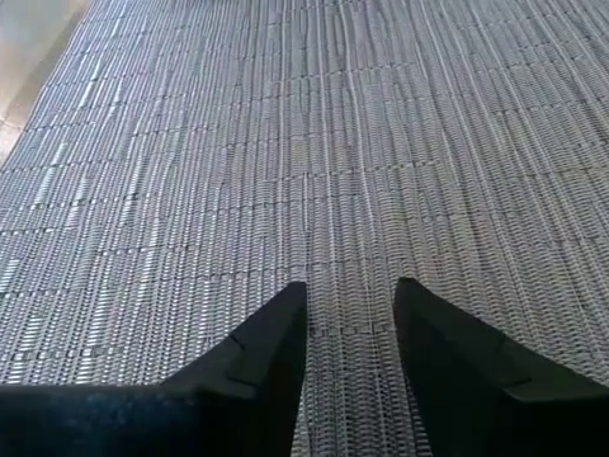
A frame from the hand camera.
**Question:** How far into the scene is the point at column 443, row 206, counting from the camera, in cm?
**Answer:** approximately 14.1 centimeters

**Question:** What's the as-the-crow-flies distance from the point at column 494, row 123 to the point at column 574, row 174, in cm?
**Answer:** approximately 3.6 centimeters

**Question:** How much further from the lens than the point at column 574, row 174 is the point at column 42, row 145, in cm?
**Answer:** approximately 4.8 centimeters

